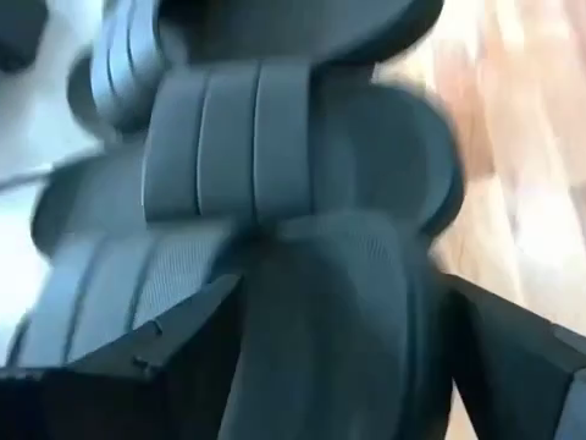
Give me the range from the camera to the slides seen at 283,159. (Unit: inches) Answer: 6.0 inches
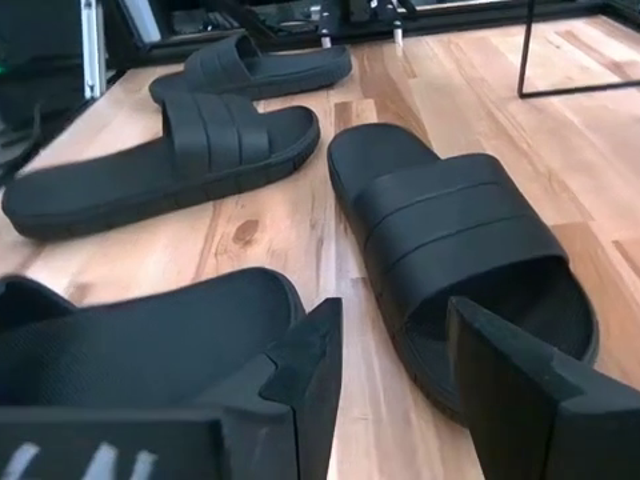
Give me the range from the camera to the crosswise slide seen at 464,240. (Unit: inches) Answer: 7.8 inches
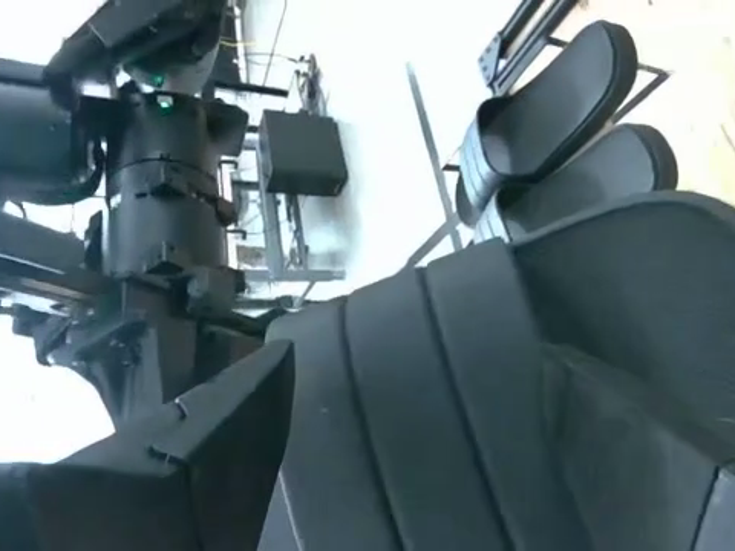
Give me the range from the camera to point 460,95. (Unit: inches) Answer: 96.3 inches
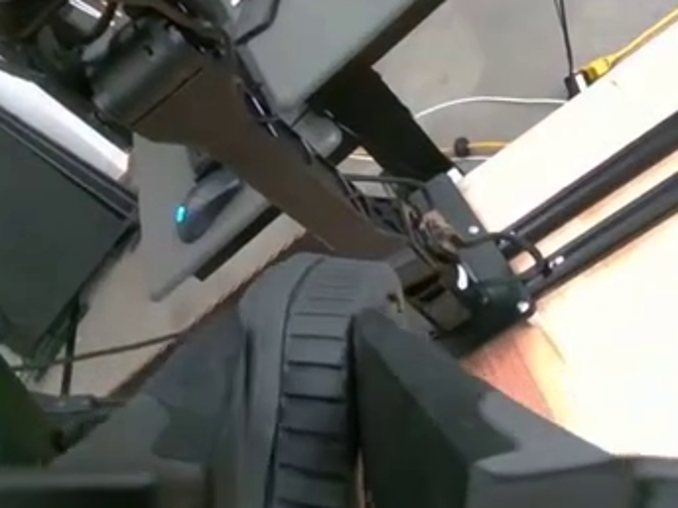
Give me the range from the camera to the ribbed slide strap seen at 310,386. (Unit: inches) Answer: 3.9 inches
